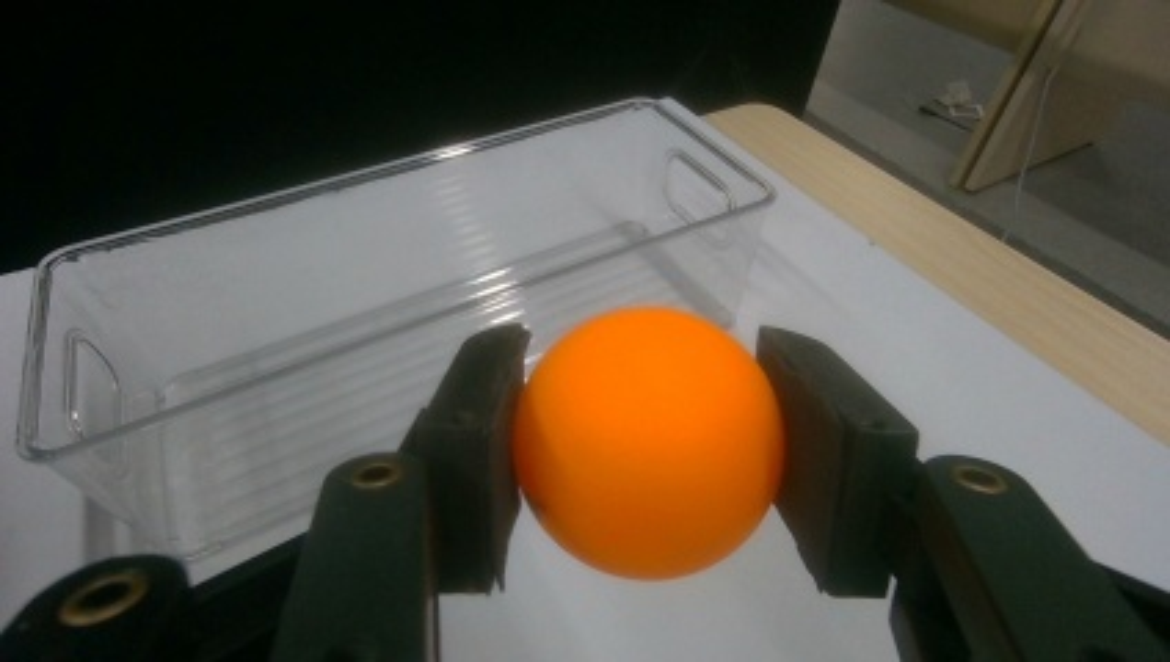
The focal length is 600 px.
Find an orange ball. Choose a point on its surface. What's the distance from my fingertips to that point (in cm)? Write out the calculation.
Where the fingertips would meet: at (631, 365), depth ≈ 11.2 cm
Orange ball: at (647, 434), depth ≈ 7.5 cm
Ahead = object depth − fingertip depth = 7.5 − 11.2 = -3.7 cm
Right of the fingertips ≈ -0.1 cm
Down from the fingertips ≈ 0.6 cm
Total distance = √(ahead² + right² + down²) = √((-3.7)² + (-0.1)² + 0.6²) = 3.7 cm
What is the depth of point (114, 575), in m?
0.056
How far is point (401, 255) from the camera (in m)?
0.282
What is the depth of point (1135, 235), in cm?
141.1
